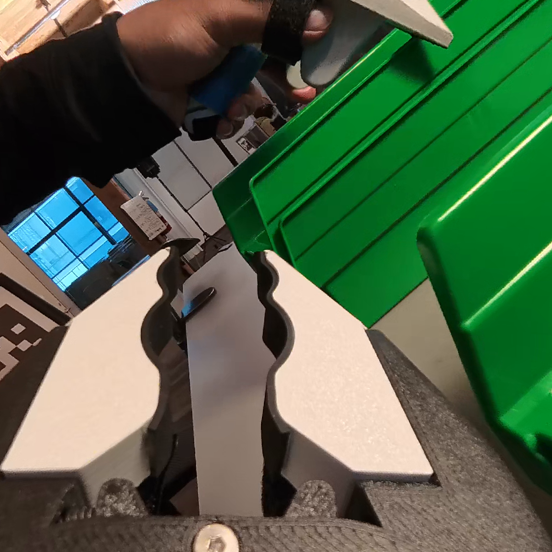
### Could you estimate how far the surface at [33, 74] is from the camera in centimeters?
26.0 cm, roughly.

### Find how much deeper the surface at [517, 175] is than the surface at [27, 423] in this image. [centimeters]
Approximately 4.0 cm.

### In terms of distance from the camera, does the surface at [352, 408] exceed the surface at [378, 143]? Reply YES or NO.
NO.

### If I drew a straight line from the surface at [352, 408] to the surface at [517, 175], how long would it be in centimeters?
Roughly 6.9 cm.

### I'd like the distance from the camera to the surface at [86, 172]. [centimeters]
Roughly 31.3 cm from the viewpoint.

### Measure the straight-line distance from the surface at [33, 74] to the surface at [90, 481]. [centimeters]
It comes to 30.9 cm.

